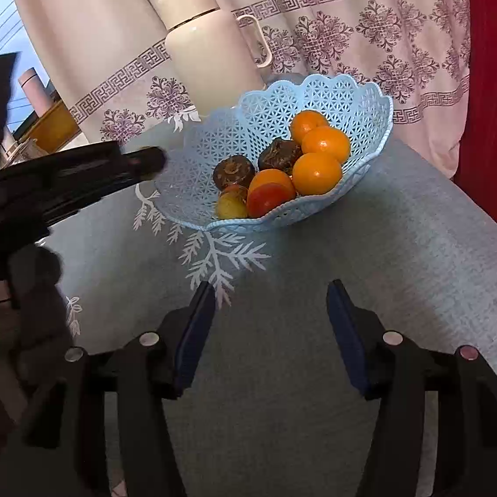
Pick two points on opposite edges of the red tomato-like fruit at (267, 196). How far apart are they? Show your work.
True size ≈ 3.0 cm
Endpoints: (247, 209), (285, 186)
Size in pixels = sqrt((285 - 247)^2 + (209 - 186)^2) = 44 px
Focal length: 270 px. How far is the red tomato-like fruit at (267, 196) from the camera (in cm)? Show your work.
Distance = focal length * true size / size in pixels = 270 * 3.0 / 44 = 18.4 cm
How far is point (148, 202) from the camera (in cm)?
31.6
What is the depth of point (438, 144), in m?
0.80
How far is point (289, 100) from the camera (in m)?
0.29
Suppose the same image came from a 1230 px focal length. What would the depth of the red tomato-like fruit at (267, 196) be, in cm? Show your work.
Distance = focal length * true size / size in pixels = 1230 * 3.0 / 44 = 83.9 cm
